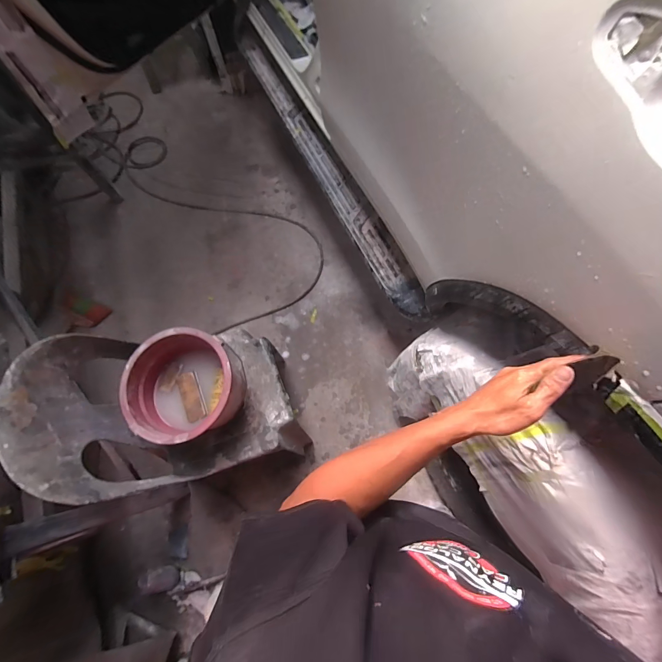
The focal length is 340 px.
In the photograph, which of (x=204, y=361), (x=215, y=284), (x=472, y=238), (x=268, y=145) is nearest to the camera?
(x=472, y=238)

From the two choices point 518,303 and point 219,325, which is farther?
point 219,325

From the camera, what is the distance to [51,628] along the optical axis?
3.175 feet

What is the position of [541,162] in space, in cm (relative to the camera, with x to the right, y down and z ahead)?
(25.3, -20.2, 41.9)

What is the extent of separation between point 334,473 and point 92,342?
0.768m

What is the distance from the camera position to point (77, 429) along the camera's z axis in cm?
75.8

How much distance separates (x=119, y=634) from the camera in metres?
1.200

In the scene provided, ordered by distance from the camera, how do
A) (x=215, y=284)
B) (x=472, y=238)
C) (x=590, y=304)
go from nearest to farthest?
(x=590, y=304)
(x=472, y=238)
(x=215, y=284)

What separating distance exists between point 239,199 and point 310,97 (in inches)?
30.97

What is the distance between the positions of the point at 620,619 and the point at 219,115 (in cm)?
278.7

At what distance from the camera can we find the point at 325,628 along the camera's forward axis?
6.27 inches

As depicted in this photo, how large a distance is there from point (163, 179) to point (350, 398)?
166.1cm

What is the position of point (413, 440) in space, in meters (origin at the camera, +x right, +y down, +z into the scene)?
(0.095, 0.130, 0.395)

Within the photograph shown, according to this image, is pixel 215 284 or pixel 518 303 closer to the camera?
pixel 518 303

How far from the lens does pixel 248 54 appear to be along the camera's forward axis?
1.611 metres

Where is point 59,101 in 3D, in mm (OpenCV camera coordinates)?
(-1000, -837, 1218)

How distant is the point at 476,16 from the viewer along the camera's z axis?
17.53 inches

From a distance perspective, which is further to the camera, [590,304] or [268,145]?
[268,145]

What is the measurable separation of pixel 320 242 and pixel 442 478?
1232mm

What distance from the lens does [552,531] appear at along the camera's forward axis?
0.615m

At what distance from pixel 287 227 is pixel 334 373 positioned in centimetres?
84.7

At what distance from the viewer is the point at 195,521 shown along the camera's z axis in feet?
4.369

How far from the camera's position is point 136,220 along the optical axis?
6.151ft
